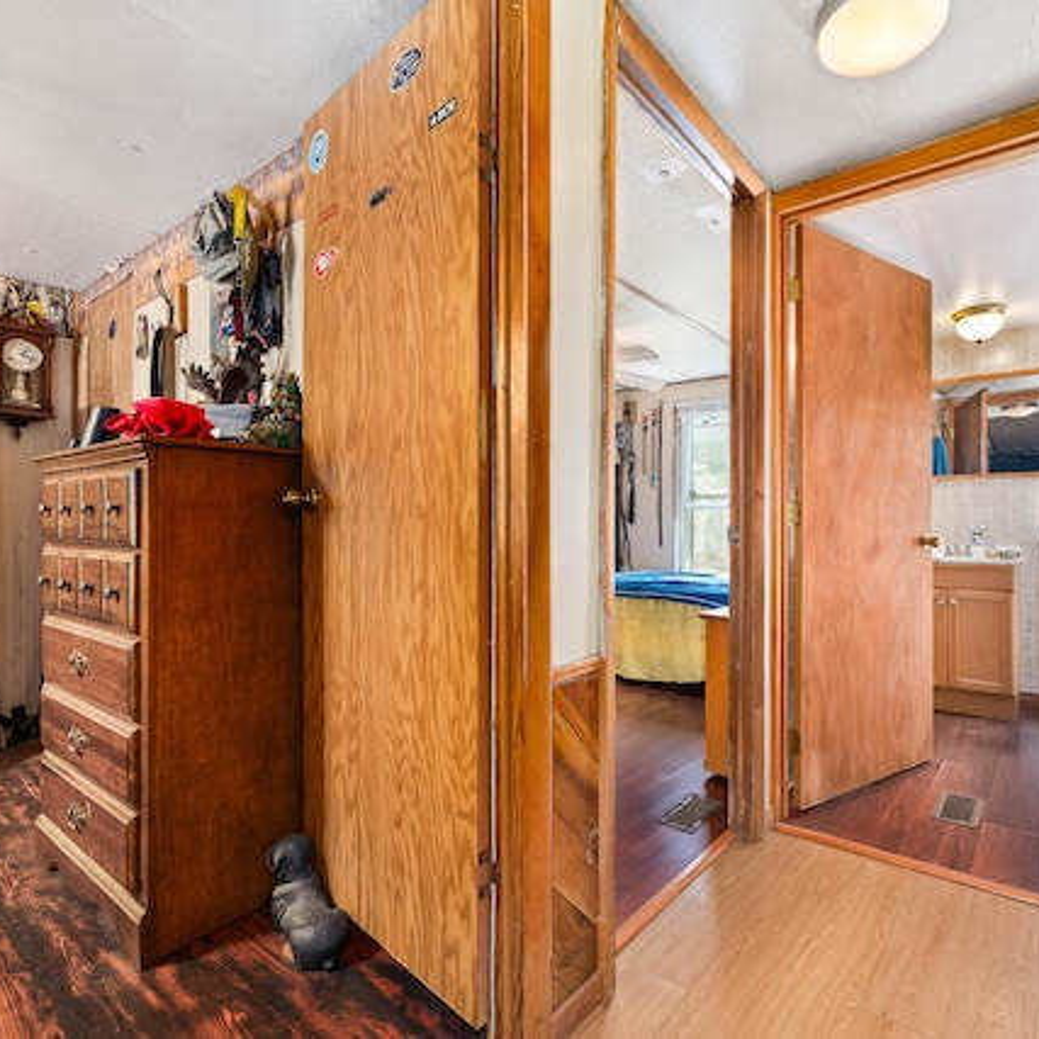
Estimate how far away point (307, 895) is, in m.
1.519
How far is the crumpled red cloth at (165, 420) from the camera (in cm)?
156.6
